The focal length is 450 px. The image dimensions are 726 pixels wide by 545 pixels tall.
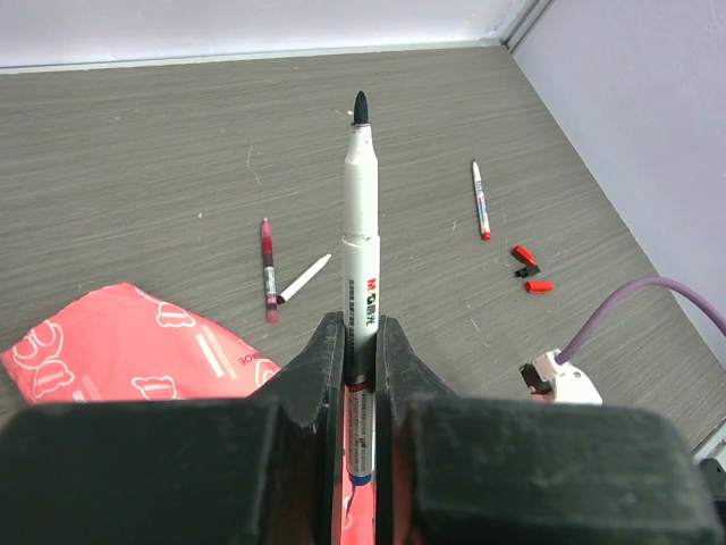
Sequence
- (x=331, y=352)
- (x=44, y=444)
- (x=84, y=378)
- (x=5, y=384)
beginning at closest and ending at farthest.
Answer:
(x=44, y=444) < (x=331, y=352) < (x=84, y=378) < (x=5, y=384)

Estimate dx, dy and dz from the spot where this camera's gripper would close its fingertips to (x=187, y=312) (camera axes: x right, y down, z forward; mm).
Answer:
(-157, 18, 251)

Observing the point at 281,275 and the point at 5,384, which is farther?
the point at 281,275

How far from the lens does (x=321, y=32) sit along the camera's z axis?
633mm

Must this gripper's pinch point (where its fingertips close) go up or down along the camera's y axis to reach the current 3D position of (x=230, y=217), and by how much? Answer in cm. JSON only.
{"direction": "up", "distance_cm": 7.8}

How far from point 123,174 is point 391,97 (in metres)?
0.39

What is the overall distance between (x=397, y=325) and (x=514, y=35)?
88.6 cm

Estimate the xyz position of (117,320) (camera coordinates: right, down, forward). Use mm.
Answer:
(-201, 38, 360)

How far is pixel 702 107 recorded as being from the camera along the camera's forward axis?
25.15 inches

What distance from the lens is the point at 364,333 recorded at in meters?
0.12

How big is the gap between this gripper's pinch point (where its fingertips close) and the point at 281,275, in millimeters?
336

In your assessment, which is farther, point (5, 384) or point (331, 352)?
point (5, 384)

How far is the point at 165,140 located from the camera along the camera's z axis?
0.49 meters

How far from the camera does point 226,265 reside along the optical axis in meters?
0.46

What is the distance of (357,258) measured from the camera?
11.5cm

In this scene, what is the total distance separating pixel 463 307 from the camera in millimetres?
541

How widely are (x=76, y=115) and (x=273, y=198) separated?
0.731 ft

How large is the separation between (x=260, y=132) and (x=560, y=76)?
577 mm

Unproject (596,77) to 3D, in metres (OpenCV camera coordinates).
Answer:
(0.396, -0.334, 0.749)

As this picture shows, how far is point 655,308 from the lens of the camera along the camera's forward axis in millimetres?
668

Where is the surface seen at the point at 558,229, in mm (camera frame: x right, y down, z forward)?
(292, -66, 663)

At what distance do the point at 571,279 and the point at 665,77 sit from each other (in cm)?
34.8

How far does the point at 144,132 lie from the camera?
487 millimetres

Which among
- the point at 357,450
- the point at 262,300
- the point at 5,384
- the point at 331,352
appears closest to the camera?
the point at 331,352

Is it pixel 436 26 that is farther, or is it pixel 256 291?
pixel 436 26

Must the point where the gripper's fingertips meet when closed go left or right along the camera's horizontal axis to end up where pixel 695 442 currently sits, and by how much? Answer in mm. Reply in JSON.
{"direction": "right", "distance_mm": 27}
